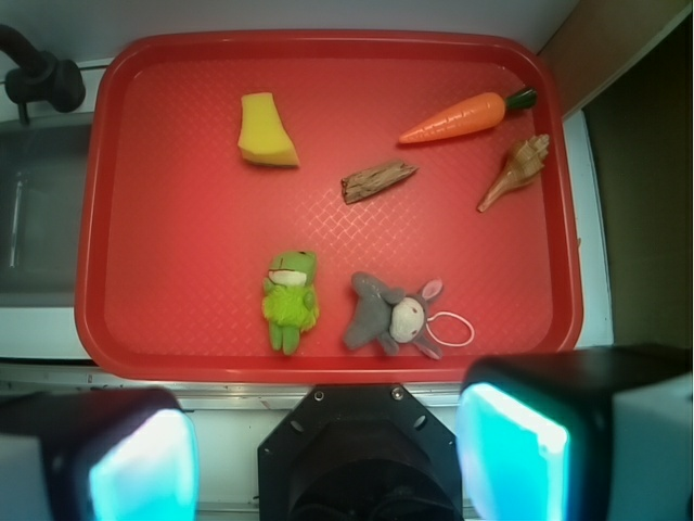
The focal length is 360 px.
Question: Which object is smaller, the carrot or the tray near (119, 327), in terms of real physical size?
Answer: the carrot

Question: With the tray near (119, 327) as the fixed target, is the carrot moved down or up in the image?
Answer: down

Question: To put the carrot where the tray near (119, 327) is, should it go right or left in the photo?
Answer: left

